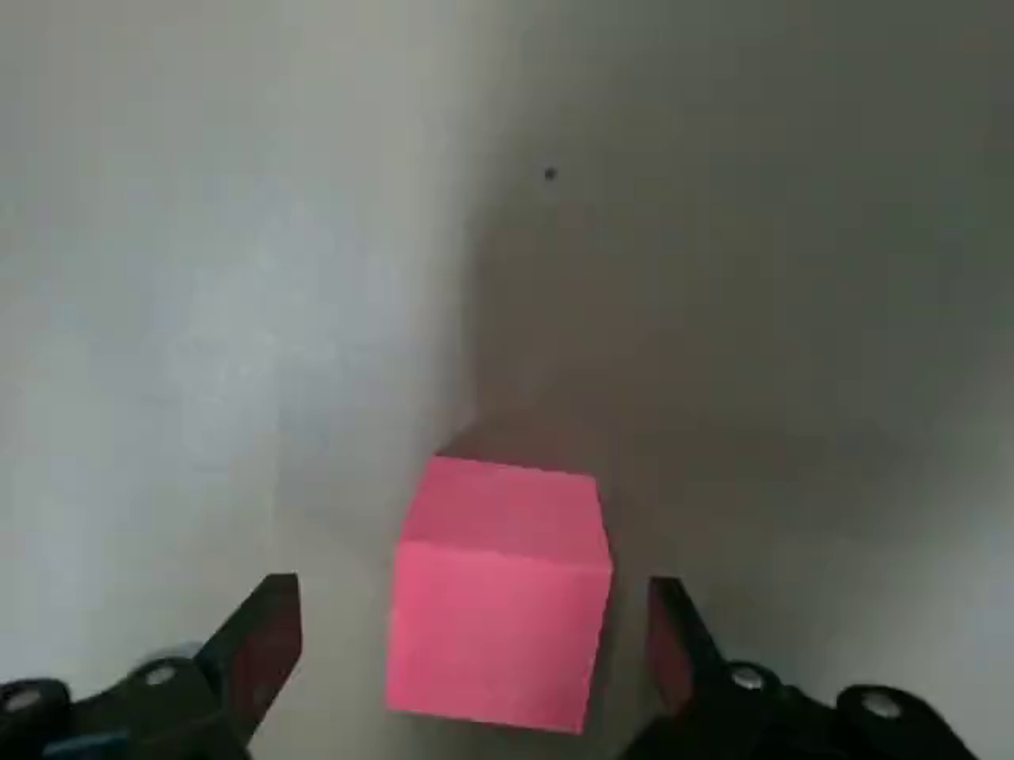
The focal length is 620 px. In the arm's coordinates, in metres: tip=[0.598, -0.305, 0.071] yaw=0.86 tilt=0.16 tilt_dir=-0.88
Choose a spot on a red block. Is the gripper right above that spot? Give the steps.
Red block: pixel (501, 558)
Spot straight below the gripper: (481, 562)
Offset right in the picture ≈ 0.005 m
Offset up in the picture ≈ 0.002 m
Picture right, in the arm's axes = (cos(yaw), sin(yaw)) = (cos(0.86), sin(0.86)) = (0.652, 0.758)
Picture up, in the arm's axes = (-sin(yaw), cos(yaw)) = (-0.758, 0.652)
Move = offset right × picture right + offset up × picture up = 0.005 × (0.652, 0.758) + 0.002 × (-0.758, 0.652) = (0.002, 0.005) m
New position = tip + move = (0.598, -0.305) + (0.002, 0.005) = (0.600, -0.300) m
Length of the move = √(0.002² + 0.005²) = 0.005 m
Lined up (within 0.02 m)? 0.005 < 0.02, so yes
